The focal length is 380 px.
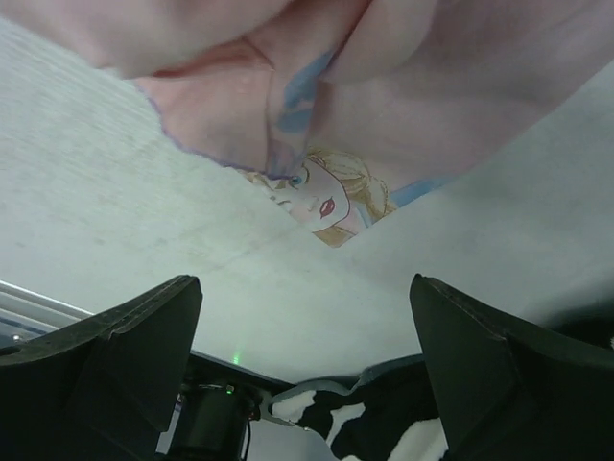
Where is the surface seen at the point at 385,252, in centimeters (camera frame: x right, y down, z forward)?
(4.5, 1.3, 21.4)

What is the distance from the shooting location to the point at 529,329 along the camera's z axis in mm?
86

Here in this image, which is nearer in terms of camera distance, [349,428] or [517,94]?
[517,94]

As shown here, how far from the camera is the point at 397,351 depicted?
0.293 metres

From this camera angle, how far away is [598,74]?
0.450 ft

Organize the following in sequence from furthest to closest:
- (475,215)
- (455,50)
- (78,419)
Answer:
1. (475,215)
2. (455,50)
3. (78,419)

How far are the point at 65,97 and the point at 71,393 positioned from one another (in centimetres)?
14.3

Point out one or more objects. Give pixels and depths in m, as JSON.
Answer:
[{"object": "pillowcase", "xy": [403, 86], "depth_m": 0.147}]

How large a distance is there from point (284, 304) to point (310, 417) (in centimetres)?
18.1

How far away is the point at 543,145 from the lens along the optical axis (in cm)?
15.9

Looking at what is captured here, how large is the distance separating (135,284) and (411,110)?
0.210 metres

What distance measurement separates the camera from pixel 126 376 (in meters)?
0.088

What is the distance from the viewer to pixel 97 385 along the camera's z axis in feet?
0.248

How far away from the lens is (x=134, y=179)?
192 mm

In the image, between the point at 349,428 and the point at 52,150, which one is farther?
the point at 349,428

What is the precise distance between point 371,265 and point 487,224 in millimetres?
67

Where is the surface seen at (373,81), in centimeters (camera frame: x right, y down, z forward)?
(2.7, -5.8, 14.6)

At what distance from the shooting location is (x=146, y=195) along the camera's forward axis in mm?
199
